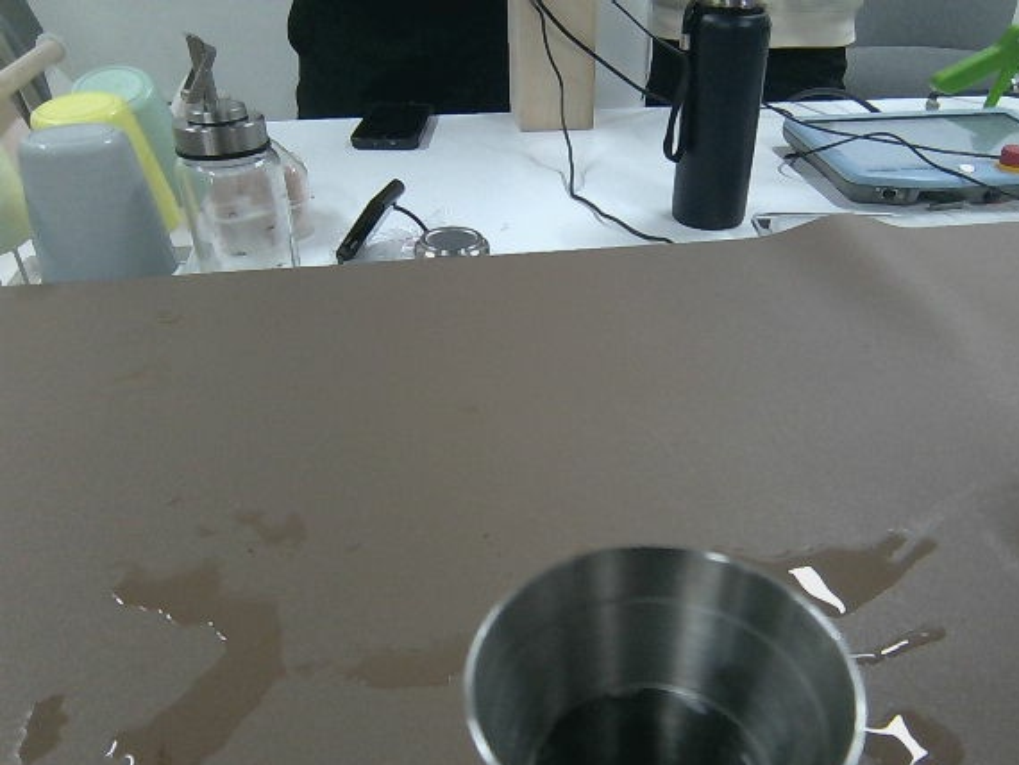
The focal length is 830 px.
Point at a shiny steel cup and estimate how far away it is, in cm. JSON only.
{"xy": [665, 705], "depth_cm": 19.6}
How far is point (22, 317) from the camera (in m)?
0.408
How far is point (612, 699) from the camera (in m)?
0.198
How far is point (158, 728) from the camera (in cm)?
22.5
